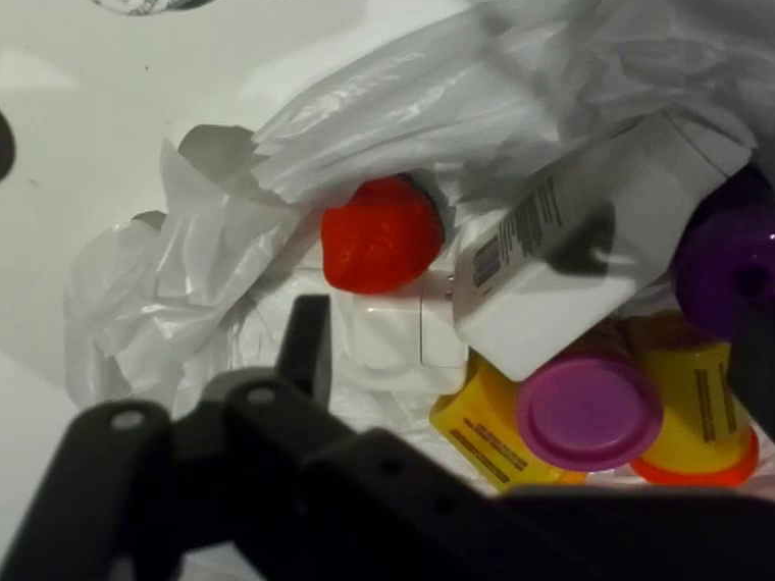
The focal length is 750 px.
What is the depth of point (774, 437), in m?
0.143
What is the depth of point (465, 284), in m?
0.269
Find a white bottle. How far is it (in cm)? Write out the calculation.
Position in the image: (631, 185)
Opposite edges: (458, 333), (721, 132)
Span in pixels = √((721 - 458)² + (333 - 132)²) = 331 px
True span ≈ 10.4 cm
Distance from the camera = focal length · true span / span in pixels = 750 · 10.4 / 331 = 23.6 cm
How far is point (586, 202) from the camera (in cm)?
23.5
